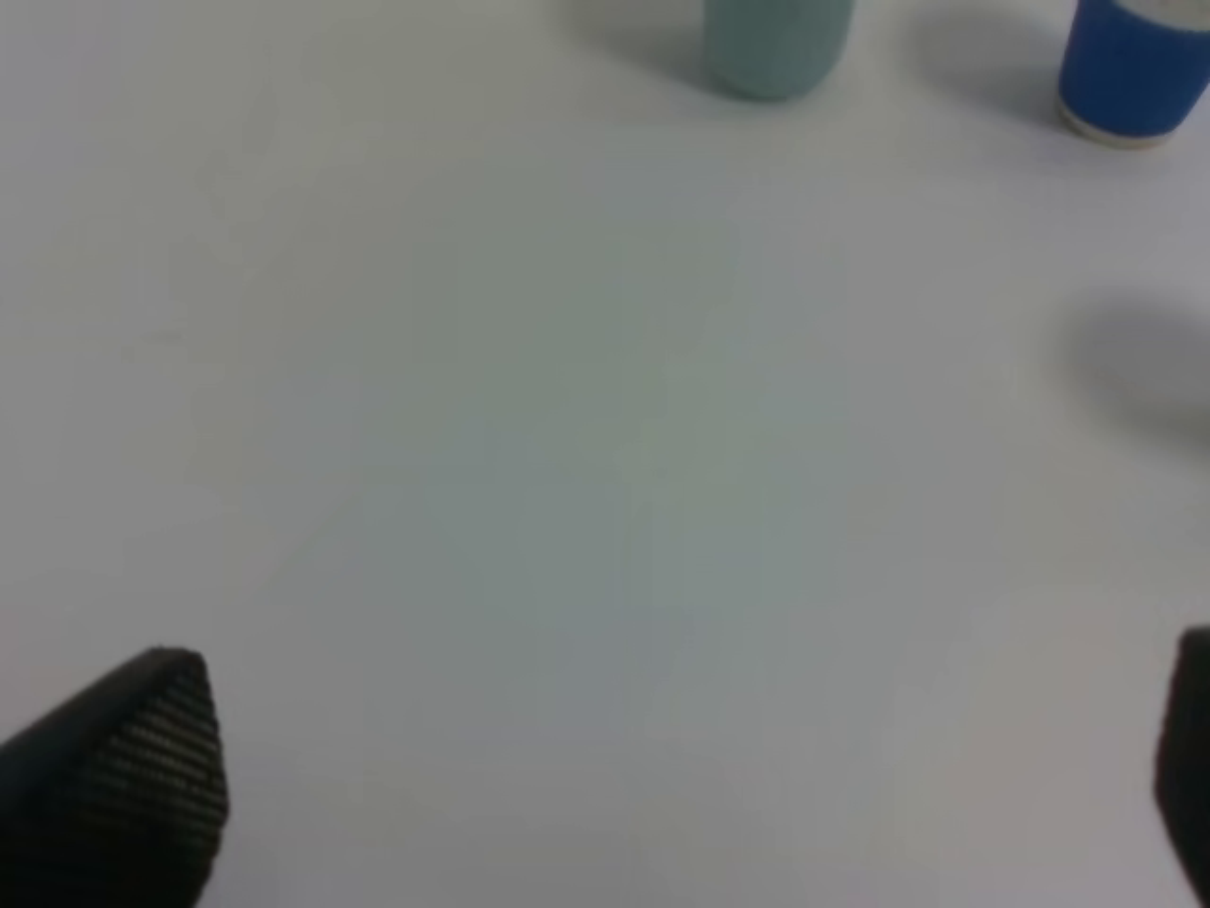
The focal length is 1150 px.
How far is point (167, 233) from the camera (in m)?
0.426
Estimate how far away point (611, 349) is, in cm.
38.9
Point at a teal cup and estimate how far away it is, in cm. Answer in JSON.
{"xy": [774, 42], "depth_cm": 43.8}
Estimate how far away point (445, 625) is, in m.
0.320
